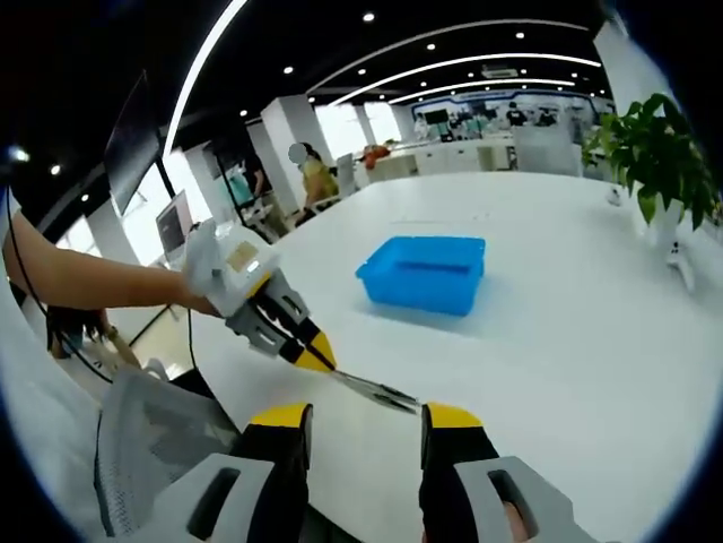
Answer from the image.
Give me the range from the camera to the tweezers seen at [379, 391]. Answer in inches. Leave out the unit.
9

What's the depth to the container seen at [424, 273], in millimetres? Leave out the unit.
375

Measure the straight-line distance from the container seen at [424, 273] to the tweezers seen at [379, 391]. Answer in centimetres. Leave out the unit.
21

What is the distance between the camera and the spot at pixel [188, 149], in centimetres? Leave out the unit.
303

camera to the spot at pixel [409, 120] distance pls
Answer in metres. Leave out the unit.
5.03

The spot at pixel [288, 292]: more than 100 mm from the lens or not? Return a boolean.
True

